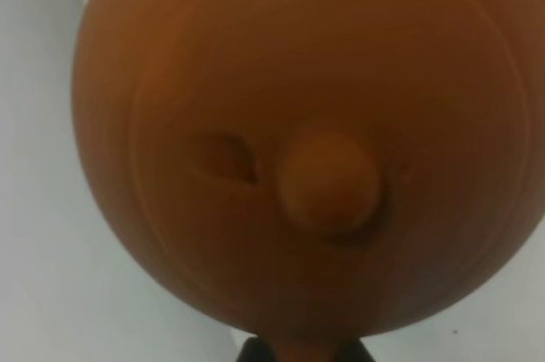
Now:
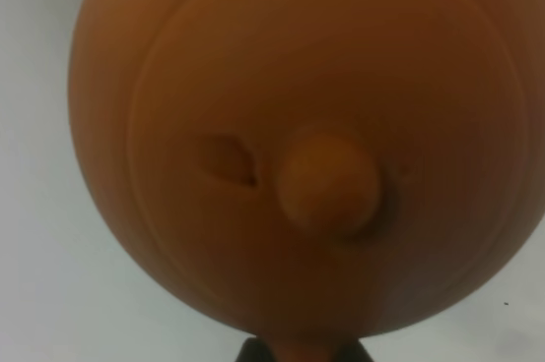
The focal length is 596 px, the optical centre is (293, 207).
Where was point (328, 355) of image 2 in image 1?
moved
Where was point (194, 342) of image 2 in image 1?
[126, 336]
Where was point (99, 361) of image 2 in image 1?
[20, 344]
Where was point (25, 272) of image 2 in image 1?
out of view
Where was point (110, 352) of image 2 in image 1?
[34, 336]
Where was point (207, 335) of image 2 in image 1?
[140, 330]
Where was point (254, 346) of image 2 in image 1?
on the gripper
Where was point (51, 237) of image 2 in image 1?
out of view
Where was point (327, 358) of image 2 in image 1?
moved
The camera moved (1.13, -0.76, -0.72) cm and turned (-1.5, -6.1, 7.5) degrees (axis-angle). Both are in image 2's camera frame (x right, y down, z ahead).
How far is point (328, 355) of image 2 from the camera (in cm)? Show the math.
In image 1: it moved, so can't triangulate
Depth by eye ≈ 10.6 cm
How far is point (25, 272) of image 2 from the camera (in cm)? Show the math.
In image 1: out of view, so can't triangulate
Depth by eye ≈ 32.0 cm
